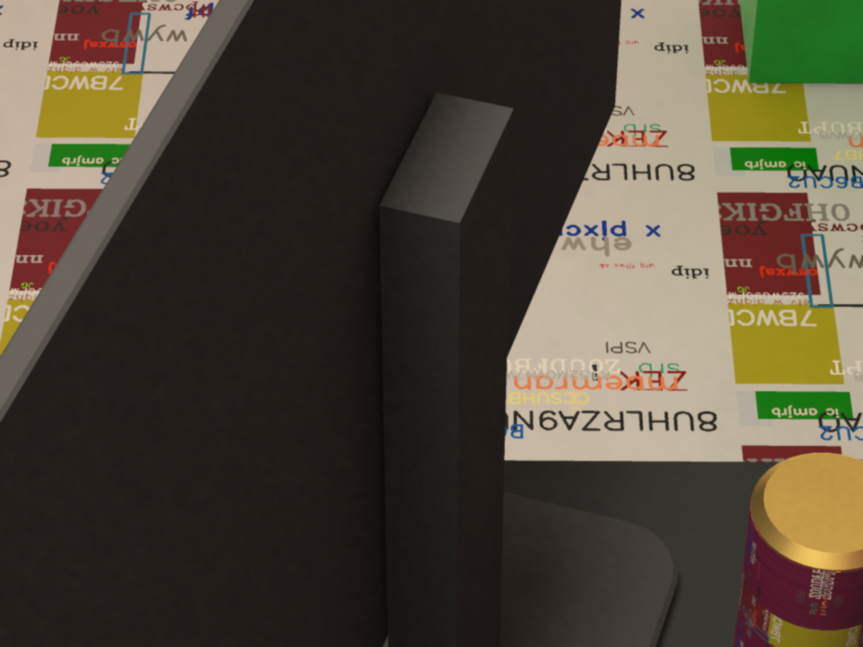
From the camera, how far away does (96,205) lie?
1.984 ft

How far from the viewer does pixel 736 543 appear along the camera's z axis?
3.562 feet

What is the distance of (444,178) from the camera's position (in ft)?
2.690

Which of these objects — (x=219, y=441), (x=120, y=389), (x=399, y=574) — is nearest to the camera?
(x=120, y=389)

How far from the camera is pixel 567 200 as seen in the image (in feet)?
3.629

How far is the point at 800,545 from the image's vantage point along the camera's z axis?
909 millimetres

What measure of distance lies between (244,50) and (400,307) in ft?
0.628

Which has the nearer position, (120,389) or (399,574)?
(120,389)

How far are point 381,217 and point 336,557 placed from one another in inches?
4.58

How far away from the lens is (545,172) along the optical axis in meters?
1.050

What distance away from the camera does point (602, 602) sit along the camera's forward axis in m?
1.052

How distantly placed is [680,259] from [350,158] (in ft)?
5.005

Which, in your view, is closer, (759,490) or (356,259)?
(356,259)

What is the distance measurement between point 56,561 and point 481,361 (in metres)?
0.291

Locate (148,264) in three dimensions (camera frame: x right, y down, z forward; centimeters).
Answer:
(-6.5, -1.3, 62.7)

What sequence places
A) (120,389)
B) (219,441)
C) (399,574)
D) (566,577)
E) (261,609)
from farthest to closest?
1. (566,577)
2. (399,574)
3. (261,609)
4. (219,441)
5. (120,389)

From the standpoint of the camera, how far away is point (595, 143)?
1139 mm

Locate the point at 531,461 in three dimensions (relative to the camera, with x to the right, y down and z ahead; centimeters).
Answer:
(4.1, 5.6, 111.8)

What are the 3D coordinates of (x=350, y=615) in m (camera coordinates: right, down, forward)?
(-0.027, 0.096, 0.898)

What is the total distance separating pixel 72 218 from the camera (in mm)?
2320

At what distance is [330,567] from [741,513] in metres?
0.286

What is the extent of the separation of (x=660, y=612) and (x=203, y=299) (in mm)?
420
